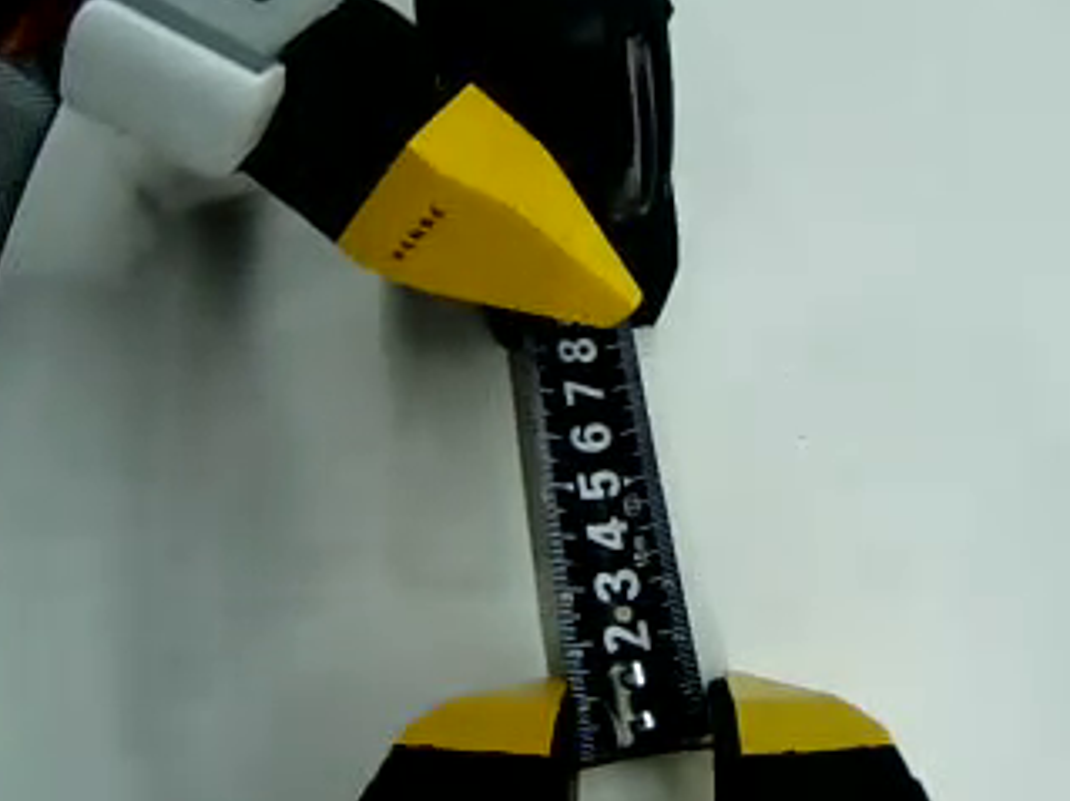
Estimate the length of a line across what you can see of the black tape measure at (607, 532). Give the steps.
Physical span: about 2.5 cm
Endpoints: (538, 547), (670, 520)
Span in the image = sqrt((670 - 538)^2 + (547 - 520)^2) = 135 px
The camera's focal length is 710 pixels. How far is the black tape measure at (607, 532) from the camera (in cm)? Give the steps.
Depth = focal length * physical span / span in the image = 710 * 2.5 / 135 = 13.1 cm
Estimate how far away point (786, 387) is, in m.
0.16
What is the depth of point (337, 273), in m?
0.17
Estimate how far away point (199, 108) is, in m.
0.08
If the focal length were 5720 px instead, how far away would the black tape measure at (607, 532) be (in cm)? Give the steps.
Depth = focal length * physical span / span in the image = 5720 * 2.5 / 135 = 105.9 cm
